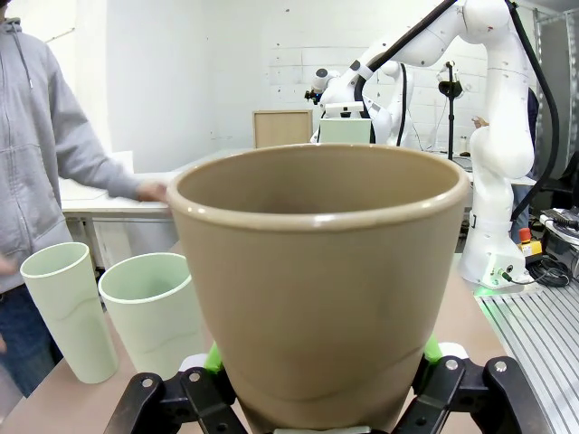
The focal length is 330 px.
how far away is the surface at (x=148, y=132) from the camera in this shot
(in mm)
approximately 2127 mm
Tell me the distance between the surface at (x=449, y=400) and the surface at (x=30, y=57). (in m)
approximately 0.870 m
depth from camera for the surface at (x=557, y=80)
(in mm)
approximately 2407 mm
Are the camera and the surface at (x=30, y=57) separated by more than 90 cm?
no
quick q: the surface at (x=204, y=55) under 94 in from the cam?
no
